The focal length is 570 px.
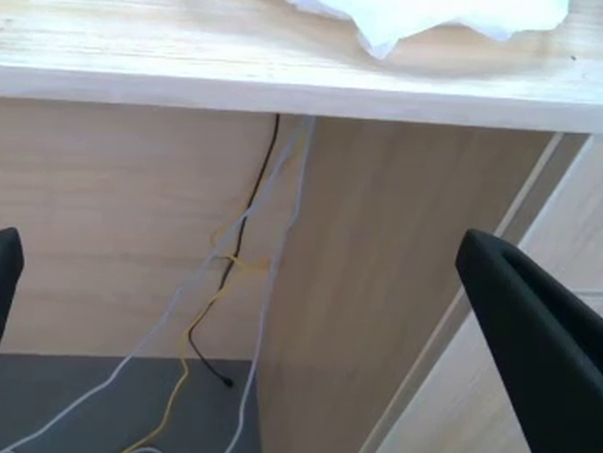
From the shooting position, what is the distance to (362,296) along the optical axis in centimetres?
64.7

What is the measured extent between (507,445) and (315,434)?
263mm

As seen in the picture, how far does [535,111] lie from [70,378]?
1044mm

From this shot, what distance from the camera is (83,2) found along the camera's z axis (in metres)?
0.34

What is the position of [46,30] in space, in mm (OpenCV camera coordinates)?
(-142, -109, 307)

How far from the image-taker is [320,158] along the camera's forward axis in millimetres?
815

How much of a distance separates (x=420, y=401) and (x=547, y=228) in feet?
0.66

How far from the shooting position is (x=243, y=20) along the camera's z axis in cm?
35.4

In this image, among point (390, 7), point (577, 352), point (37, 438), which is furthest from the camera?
point (37, 438)

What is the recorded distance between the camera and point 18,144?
2.678 feet

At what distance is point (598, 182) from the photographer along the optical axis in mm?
391

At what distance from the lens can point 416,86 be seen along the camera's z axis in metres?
0.33

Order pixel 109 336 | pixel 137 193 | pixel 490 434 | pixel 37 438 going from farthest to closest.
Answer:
pixel 109 336, pixel 37 438, pixel 137 193, pixel 490 434

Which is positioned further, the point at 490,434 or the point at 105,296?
the point at 105,296

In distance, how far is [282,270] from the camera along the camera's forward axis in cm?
100.6

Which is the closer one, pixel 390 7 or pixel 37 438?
pixel 390 7

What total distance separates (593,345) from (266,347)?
40.78 inches

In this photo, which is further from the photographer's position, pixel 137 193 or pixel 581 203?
pixel 137 193

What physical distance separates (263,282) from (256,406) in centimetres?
28.3

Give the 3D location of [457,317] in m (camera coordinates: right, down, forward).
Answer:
(0.116, 0.072, 0.470)

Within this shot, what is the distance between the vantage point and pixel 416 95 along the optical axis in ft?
1.07

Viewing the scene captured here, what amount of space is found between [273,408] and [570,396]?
3.212 feet

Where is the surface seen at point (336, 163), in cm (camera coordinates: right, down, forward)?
(3.8, -7.7, 75.1)
